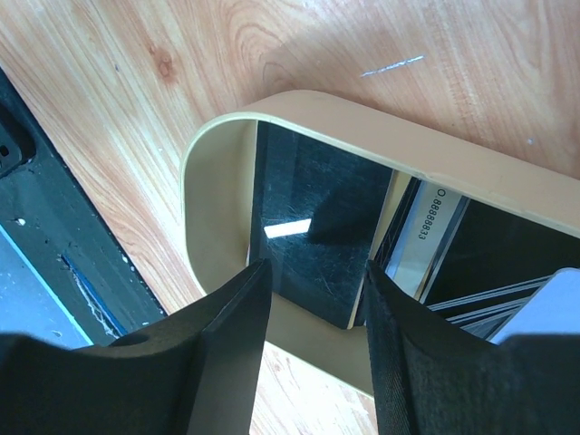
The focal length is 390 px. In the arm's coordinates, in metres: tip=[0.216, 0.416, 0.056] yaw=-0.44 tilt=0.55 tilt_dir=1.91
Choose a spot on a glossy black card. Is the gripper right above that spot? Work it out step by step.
Glossy black card: pixel (312, 199)
Spot straight below the gripper: (326, 251)
Error right in the picture ≈ -0.005 m
Error up in the picture ≈ 0.023 m
Picture right, in the arm's axes = (cos(yaw), sin(yaw)) = (cos(-0.44), sin(-0.44)) = (0.905, -0.426)
Picture up, in the arm's axes = (-sin(yaw), cos(yaw)) = (0.426, 0.905)
Move = error right · picture right + error up · picture up = -0.005 · (0.905, -0.426) + 0.023 · (0.426, 0.905) = (0.005, 0.023) m
New position = tip + move = (0.216, 0.416) + (0.005, 0.023) = (0.221, 0.439) m
Length of the move = √(0.005² + 0.023²) = 0.024 m
Lined up (within 0.02 m)? 0.024 ≥ 0.02, so no
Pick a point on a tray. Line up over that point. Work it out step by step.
Tray: pixel (493, 177)
Spot straight below the gripper: (326, 251)
Error right in the picture ≈ 0.057 m
Error up in the picture ≈ 0.044 m
Picture right, in the arm's axes = (cos(yaw), sin(yaw)) = (cos(-0.44), sin(-0.44)) = (0.905, -0.426)
Picture up, in the arm's axes = (-sin(yaw), cos(yaw)) = (0.426, 0.905)
Move = error right · picture right + error up · picture up = 0.057 · (0.905, -0.426) + 0.044 · (0.426, 0.905) = (0.070, 0.016) m
New position = tip + move = (0.216, 0.416) + (0.070, 0.016) = (0.286, 0.432) m
Length of the move = √(0.070² + 0.016²) = 0.072 m
Lined up before moving (within 0.02 m)? 0.072 ≥ 0.02, so no
